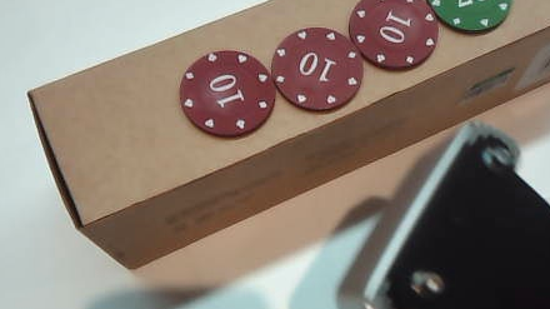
<question>Could you tell me whether the chip at (228, 93) would fit into a gap 7.2 centimeters wide? (yes/no)</question>
<answer>Yes.</answer>
